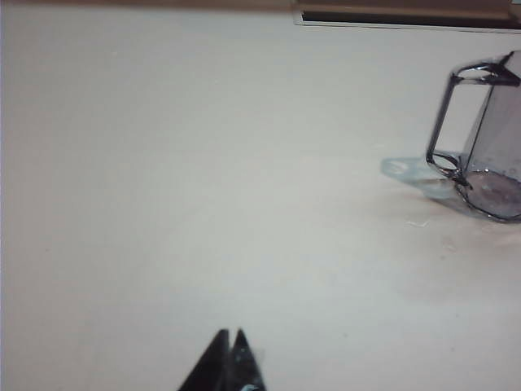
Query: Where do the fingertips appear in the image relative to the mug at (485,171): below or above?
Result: below
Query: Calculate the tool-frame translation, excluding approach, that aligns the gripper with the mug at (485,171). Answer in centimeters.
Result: 16.4 cm to the right, 3.4 cm down
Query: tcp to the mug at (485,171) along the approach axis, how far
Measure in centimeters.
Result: about 17.9 cm
